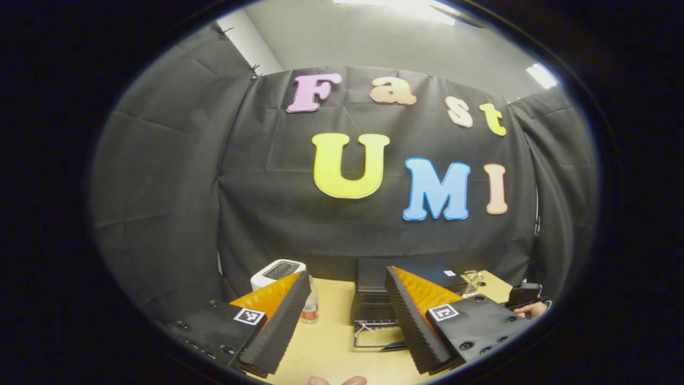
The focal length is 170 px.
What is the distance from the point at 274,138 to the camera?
2.594 ft

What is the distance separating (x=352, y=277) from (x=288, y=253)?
13.78 inches

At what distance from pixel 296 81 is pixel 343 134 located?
0.57m

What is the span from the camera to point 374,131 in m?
0.77

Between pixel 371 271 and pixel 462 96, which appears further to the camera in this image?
pixel 462 96

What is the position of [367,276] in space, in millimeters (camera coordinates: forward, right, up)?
(468, 78, -284)

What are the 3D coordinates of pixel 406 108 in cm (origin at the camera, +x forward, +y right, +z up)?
(74.7, 34.0, 52.2)

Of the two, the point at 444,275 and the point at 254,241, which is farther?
the point at 254,241

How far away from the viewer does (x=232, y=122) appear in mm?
765

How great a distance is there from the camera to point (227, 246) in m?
0.77

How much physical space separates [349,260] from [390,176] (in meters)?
0.48

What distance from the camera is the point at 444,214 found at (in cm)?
72.1

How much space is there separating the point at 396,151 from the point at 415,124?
0.21 m

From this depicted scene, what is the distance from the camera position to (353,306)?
0.40 meters

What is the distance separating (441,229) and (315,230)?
61.1 cm

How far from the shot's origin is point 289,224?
0.77 meters

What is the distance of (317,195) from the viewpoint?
0.76 m

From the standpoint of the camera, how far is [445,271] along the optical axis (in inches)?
17.69

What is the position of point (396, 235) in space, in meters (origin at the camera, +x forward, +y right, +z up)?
(0.740, 0.250, -0.210)

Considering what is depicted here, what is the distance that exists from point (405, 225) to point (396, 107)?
68.3cm

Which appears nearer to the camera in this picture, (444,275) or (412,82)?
(444,275)
